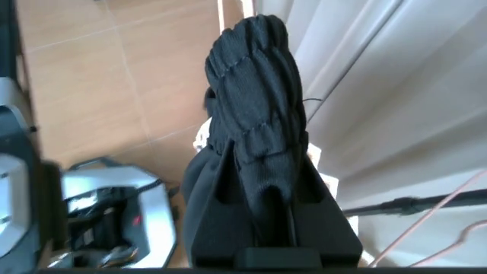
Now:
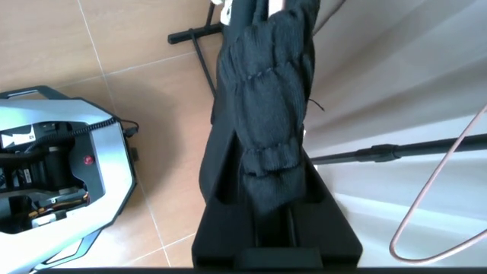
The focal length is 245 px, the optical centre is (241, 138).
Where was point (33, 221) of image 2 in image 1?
out of view
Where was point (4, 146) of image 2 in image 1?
[70, 211]
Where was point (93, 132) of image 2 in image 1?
[141, 194]
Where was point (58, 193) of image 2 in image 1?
[111, 252]
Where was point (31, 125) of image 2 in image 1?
[93, 191]
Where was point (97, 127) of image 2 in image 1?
[144, 189]
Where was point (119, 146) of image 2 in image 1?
[163, 205]
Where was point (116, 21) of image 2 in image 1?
[160, 96]
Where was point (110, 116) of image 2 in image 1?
[156, 178]
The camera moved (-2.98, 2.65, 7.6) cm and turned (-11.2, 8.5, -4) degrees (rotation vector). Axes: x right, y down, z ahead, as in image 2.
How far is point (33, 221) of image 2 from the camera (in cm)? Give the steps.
In image 1: out of view, so can't triangulate
Estimated depth ≈ 75.3 cm
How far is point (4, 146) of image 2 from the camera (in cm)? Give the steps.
In image 1: (70, 211)
Lens distortion: too large to triangulate
Estimated depth ≈ 76.2 cm
